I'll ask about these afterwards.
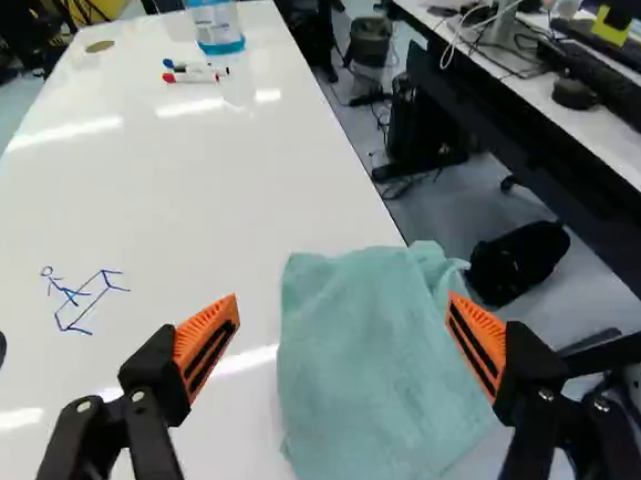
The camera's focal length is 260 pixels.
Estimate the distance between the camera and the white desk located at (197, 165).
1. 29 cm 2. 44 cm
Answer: 2. 44 cm
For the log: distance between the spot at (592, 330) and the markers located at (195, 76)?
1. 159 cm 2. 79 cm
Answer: 1. 159 cm
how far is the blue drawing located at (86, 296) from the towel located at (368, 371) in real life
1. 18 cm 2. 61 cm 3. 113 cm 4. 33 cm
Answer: 4. 33 cm
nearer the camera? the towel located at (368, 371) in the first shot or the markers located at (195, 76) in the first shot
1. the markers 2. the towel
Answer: 2. the towel
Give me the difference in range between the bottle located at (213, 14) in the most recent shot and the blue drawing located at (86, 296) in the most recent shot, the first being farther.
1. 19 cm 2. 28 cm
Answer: 2. 28 cm
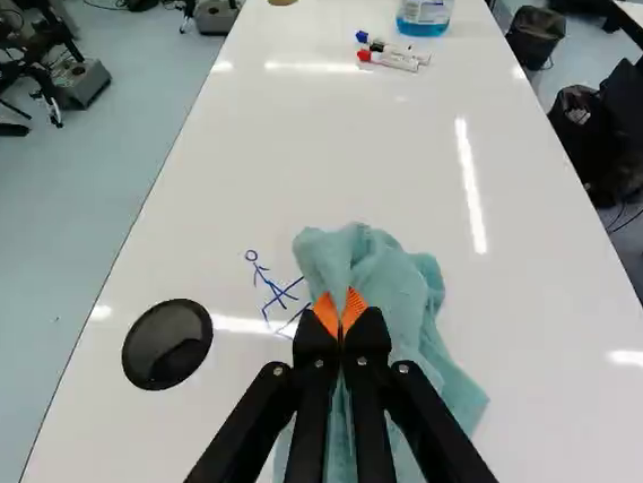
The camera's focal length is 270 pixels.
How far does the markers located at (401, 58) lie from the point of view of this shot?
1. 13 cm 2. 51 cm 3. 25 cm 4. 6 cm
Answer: 2. 51 cm
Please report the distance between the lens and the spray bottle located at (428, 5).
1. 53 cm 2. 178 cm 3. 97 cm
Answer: 1. 53 cm
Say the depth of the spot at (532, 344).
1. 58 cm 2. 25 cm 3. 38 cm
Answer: 2. 25 cm
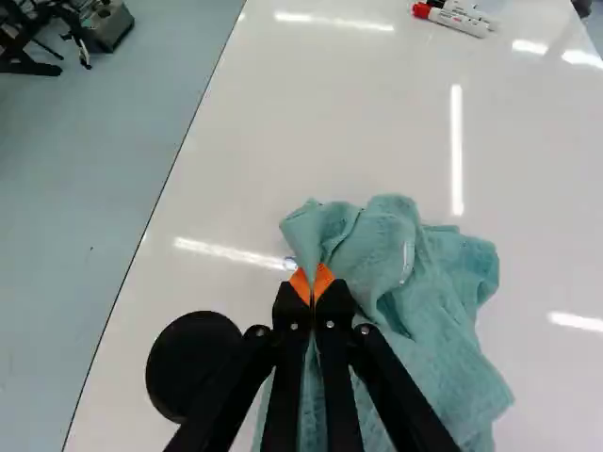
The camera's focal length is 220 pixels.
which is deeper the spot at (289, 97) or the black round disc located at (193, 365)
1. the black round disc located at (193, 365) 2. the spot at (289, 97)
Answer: 2. the spot at (289, 97)
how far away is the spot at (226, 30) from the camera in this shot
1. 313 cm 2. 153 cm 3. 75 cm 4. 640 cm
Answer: 2. 153 cm
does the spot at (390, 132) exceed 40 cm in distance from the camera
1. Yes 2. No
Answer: 2. No
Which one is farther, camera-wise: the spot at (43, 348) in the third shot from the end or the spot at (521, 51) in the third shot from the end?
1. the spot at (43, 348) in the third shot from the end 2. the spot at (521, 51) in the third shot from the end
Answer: 2. the spot at (521, 51) in the third shot from the end
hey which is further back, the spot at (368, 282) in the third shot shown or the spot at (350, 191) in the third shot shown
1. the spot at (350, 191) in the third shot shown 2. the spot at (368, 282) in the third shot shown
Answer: 1. the spot at (350, 191) in the third shot shown
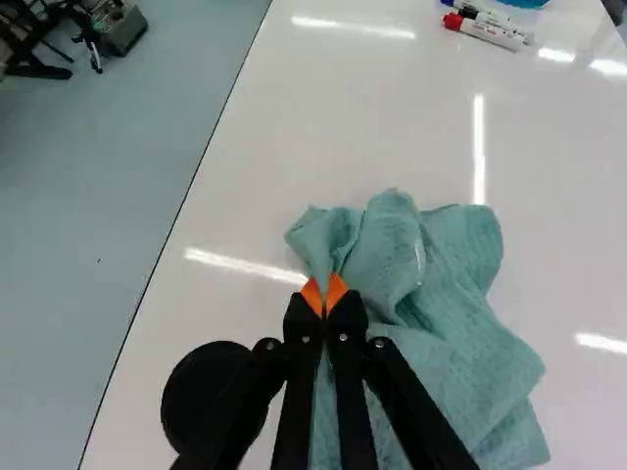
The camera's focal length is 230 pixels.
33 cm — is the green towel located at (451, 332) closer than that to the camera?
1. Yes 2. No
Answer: 1. Yes
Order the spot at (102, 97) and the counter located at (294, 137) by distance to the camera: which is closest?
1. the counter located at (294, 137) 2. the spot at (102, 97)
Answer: 1. the counter located at (294, 137)
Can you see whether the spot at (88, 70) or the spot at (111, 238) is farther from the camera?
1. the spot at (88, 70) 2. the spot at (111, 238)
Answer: 1. the spot at (88, 70)
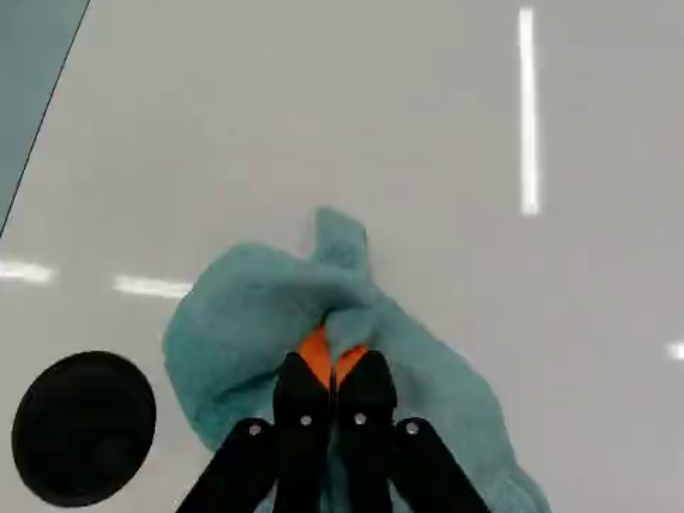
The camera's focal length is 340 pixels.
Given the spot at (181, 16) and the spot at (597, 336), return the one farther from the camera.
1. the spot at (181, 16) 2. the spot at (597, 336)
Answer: 1. the spot at (181, 16)
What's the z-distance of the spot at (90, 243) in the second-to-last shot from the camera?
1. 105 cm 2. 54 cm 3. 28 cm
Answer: 1. 105 cm
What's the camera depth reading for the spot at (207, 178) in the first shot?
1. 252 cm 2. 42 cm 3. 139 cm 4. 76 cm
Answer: 2. 42 cm
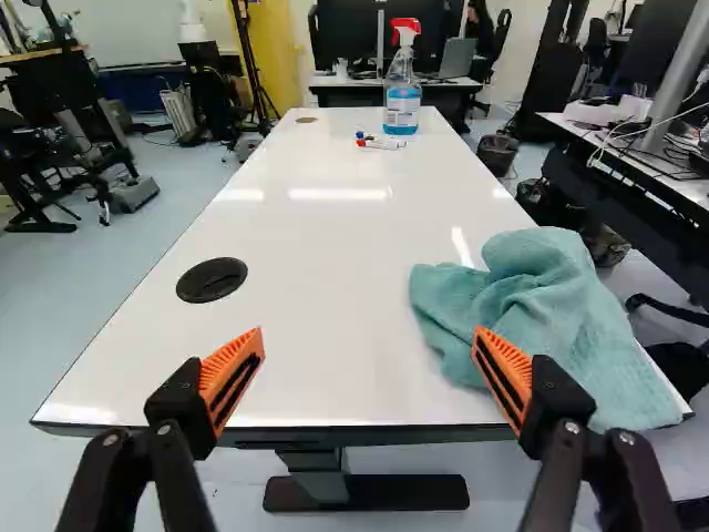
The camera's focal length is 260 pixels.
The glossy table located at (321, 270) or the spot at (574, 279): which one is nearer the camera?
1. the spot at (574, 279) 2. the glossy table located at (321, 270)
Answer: 1. the spot at (574, 279)
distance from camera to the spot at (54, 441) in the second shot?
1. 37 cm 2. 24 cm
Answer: 2. 24 cm
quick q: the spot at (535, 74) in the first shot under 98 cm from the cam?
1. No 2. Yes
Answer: 2. Yes
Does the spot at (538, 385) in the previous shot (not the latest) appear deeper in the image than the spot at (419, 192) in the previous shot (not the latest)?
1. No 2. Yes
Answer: 1. No
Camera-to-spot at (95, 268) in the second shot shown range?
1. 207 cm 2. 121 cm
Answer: 2. 121 cm
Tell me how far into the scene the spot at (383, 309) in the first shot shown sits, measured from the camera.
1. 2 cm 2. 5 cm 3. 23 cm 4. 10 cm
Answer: 3. 23 cm
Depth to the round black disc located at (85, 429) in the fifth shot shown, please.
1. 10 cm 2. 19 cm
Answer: 2. 19 cm
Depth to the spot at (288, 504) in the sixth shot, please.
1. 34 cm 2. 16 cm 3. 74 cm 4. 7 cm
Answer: 3. 74 cm
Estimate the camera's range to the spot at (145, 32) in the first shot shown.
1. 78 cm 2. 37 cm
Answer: 1. 78 cm
